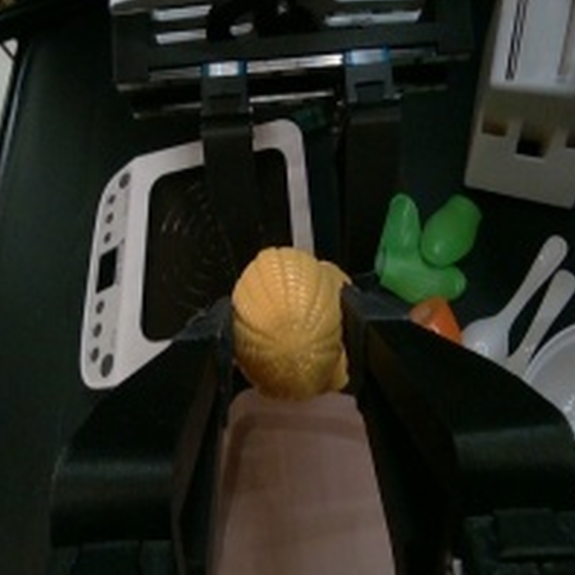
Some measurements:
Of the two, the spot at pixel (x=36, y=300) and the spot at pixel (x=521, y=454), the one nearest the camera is the spot at pixel (x=521, y=454).
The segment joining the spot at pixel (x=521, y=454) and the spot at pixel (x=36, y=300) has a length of 41.3 centimeters.
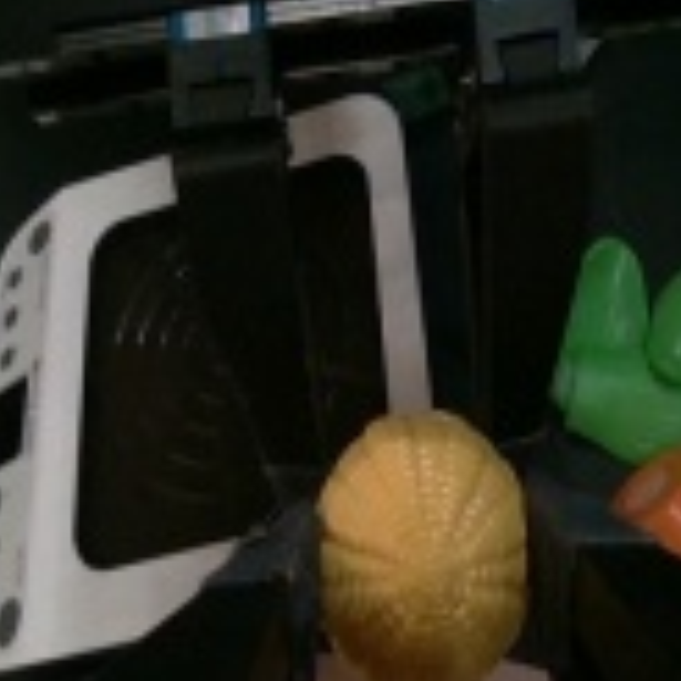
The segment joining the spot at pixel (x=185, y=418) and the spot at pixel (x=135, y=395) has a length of 2.3 centimeters.
